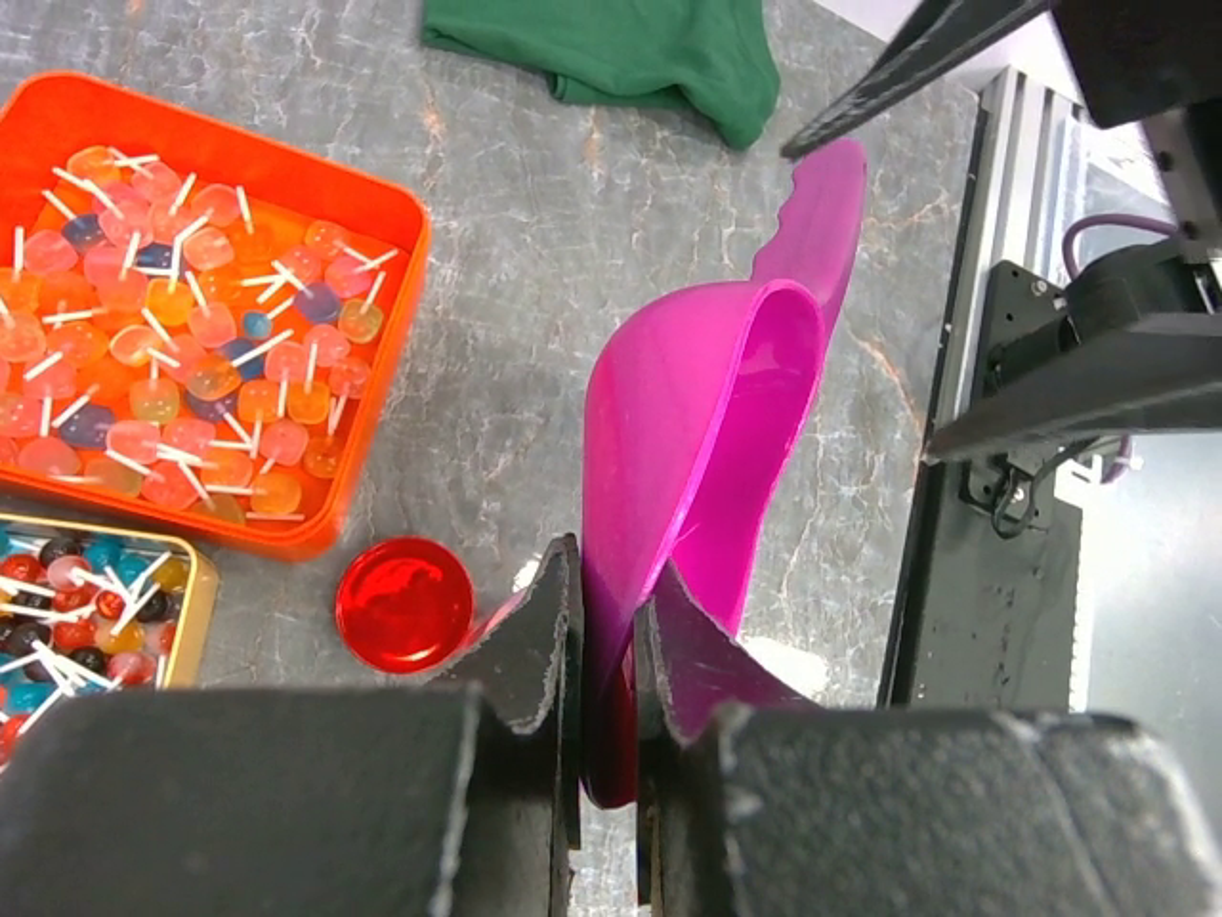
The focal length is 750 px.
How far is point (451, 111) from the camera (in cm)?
45.8
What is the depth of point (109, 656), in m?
0.319
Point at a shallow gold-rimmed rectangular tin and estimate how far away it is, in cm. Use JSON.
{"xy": [23, 526], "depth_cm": 30.1}
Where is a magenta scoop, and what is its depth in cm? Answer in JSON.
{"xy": [701, 390], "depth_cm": 13.1}
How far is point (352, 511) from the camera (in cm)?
37.6
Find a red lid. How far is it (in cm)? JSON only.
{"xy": [405, 600], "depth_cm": 36.7}
